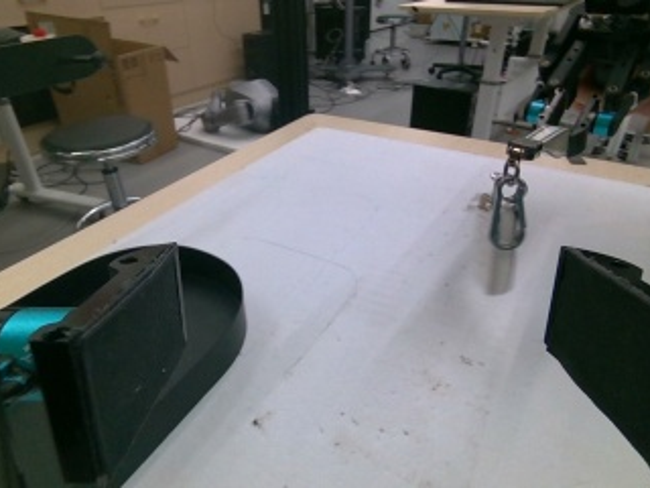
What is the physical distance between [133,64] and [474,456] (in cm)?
217.6

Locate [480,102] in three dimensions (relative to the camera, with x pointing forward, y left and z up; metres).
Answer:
(1.989, -0.700, 0.637)

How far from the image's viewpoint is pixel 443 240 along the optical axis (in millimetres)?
431

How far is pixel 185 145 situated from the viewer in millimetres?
2424

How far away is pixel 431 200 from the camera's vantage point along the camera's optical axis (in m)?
0.503

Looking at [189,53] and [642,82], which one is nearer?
[642,82]

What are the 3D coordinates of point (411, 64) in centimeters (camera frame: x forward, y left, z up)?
(405.2, -79.3, 165.5)

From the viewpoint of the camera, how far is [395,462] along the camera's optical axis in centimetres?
24.5

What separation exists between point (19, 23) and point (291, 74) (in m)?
1.419

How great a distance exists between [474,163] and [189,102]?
2759 millimetres

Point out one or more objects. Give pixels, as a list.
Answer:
- silver snap hook (508, 208)

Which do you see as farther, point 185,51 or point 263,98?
point 185,51

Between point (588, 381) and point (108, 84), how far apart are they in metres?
2.305

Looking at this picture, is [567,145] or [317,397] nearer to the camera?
[317,397]

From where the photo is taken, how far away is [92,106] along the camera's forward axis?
6.901 feet

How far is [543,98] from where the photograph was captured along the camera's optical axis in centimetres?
33.5

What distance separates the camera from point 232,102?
94.42 inches

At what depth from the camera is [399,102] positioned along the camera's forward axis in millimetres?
3090
